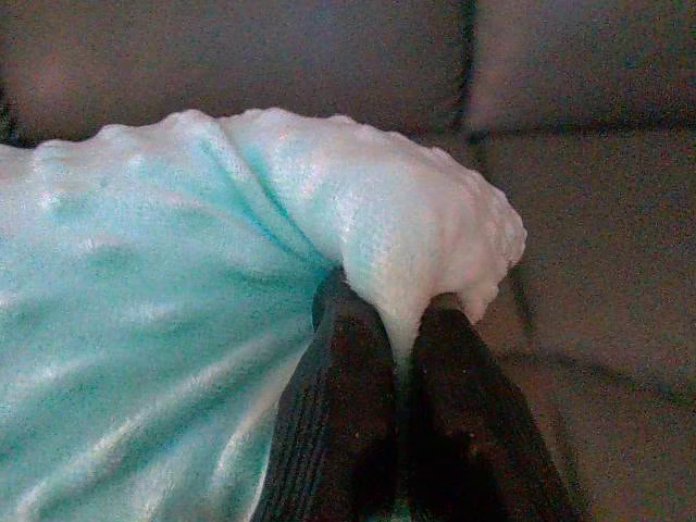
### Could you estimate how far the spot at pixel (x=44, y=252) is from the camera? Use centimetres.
Roughly 9.4 centimetres

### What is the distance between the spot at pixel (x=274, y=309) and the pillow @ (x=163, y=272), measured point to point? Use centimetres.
Roughly 2.7 centimetres

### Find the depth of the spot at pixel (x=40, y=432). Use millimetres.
Roughly 83 millimetres

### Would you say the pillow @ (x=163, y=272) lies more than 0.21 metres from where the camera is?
No

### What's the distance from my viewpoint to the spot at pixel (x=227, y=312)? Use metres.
Roughly 0.102 metres

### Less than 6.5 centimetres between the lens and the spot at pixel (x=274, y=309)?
No

